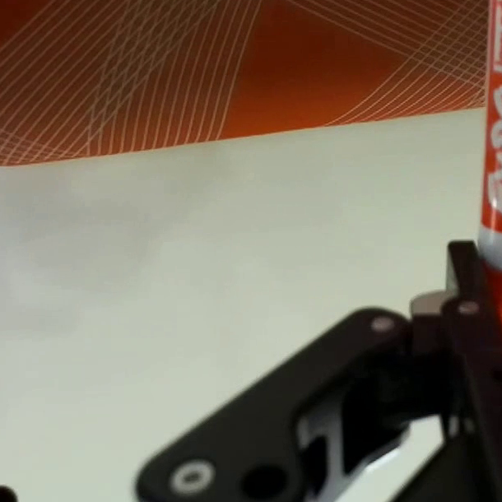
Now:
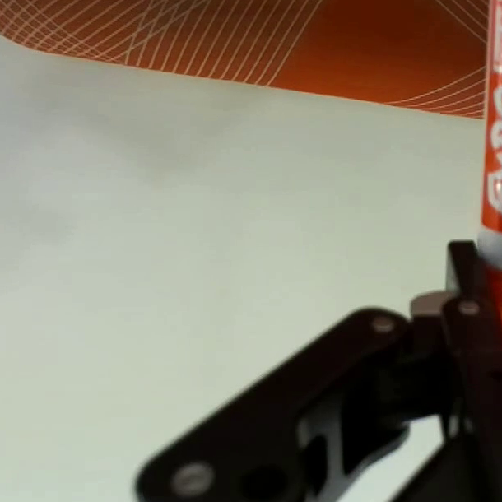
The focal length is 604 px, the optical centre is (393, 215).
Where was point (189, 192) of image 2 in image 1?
[174, 253]
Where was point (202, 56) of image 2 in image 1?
[154, 129]
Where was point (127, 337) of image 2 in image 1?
[154, 401]
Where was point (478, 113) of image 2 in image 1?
[405, 110]
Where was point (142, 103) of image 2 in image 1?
[111, 187]
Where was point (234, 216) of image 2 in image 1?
[220, 263]
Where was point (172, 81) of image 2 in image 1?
[132, 159]
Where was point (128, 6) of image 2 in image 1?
[78, 103]
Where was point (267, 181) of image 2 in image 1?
[240, 224]
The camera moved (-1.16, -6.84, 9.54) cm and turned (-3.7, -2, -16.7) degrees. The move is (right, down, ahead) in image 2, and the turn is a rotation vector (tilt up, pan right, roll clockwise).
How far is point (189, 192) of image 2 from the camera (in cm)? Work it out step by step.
Match in image 1: (174, 253)
Lens distortion: small
Corrected for the turn = (174, 253) rotated by (3.7, 2, 16.7) degrees = (201, 153)
Parallax in y = 153 − 192 = -39 px
Pixels from centre = 153 − 215 = -62 px
Depth = (focal length × move down − pixels from centre × move ahead) ÷ parallax = (604 × (-6.84) − (-62) × 9.54) ÷ (-39) = (-4131.36 − (-591.48)) ÷ (-39) = -3539.88 ÷ (-39) = 90.8 cm
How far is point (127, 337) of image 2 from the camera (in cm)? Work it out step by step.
Match in image 1: (154, 401)
Lens distortion: small
Corrected for the turn = (154, 401) rotated by (3.7, 2, 16.7) degrees = (144, 286)
Parallax in y = 286 − 337 = -51 px
Pixels from centre = 286 − 215 = 71 px
Depth = (focal length × move down − pixels from centre × move ahead) ÷ parallax = (604 × (-6.84) − 71 × 9.54) ÷ (-51) = (-4131.36 − 677.34) ÷ (-51) = -4808.7 ÷ (-51) = 94.3 cm
